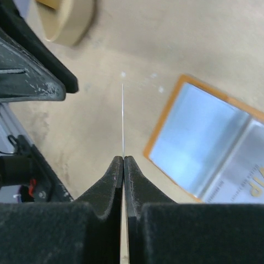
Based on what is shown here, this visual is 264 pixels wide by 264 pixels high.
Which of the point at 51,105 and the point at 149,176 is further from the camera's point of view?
the point at 51,105

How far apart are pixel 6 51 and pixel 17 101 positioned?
0.128 ft

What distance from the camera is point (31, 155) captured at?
507 mm

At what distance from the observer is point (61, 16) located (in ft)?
1.460

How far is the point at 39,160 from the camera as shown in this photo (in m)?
0.490

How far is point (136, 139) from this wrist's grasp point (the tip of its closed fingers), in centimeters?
15.5

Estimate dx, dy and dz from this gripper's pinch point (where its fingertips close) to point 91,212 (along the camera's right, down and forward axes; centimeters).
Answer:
(-0.1, -0.5, -11.2)

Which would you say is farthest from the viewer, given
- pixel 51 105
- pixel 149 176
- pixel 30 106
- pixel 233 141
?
pixel 30 106

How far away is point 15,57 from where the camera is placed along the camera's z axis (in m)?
0.179

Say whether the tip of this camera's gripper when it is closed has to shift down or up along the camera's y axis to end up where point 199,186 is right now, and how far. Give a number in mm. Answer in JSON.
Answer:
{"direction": "down", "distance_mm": 35}

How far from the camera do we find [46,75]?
0.604 ft

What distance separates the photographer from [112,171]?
113 millimetres

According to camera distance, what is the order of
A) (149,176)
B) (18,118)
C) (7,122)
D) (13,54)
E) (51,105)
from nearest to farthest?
1. (13,54)
2. (149,176)
3. (51,105)
4. (18,118)
5. (7,122)

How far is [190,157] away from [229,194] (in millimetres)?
50

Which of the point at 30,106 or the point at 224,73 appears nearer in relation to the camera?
the point at 224,73

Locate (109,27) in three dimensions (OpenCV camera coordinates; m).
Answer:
(-0.033, -0.152, 0.350)

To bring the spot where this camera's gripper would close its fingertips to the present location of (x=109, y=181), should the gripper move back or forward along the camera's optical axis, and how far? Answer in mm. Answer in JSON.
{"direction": "back", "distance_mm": 51}

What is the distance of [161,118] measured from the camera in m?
0.268

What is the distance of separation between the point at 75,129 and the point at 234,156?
27.3cm

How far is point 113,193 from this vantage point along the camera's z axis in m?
0.086

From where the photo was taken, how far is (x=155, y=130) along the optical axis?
0.896ft

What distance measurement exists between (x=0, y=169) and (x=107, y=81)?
0.906 feet

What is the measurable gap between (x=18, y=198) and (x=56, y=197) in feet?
0.584

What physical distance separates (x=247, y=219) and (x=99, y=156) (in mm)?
331

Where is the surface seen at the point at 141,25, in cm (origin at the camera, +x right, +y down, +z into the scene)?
(1.2, -13.5, 30.4)

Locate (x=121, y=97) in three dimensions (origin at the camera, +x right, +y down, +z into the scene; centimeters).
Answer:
(-1.4, -4.7, 32.6)

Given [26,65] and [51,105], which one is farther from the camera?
[51,105]
